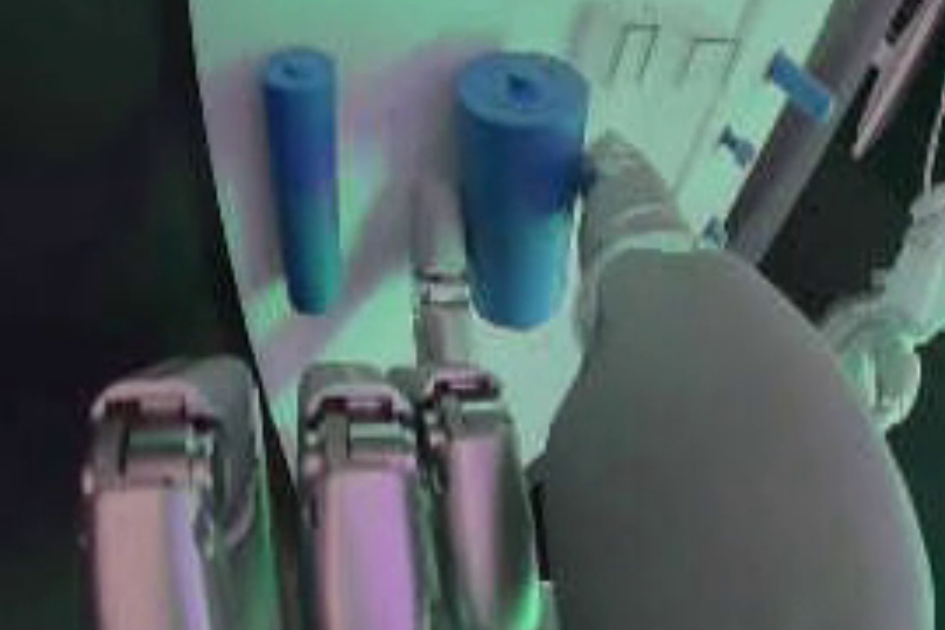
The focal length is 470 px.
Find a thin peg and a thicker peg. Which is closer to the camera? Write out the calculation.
Thin peg: at (299, 173), depth: about 8.2 cm
Thicker peg: at (519, 180), depth: about 11.4 cm
Compare the depths: 8.2 < 11.4
Closer: thin peg
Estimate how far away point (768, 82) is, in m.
0.261
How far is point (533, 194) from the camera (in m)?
0.117
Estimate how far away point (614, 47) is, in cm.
13.6
